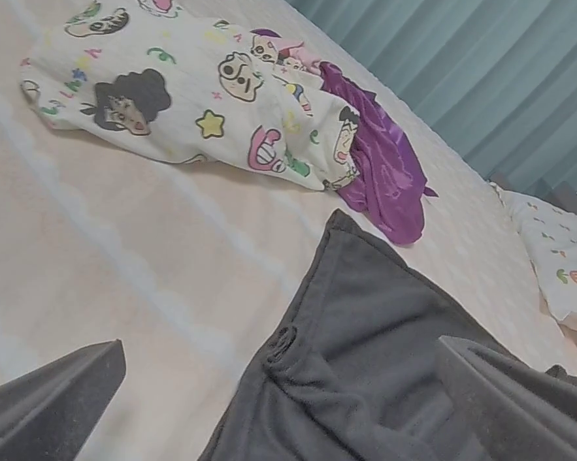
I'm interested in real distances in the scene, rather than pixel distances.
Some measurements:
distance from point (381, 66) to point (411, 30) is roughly 0.215 m
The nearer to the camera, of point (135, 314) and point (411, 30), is point (135, 314).
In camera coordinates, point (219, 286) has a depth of 0.205 m.
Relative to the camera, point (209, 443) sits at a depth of 0.145 m.
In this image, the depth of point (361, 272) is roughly 0.294 m.
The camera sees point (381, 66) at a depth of 1.418 m.
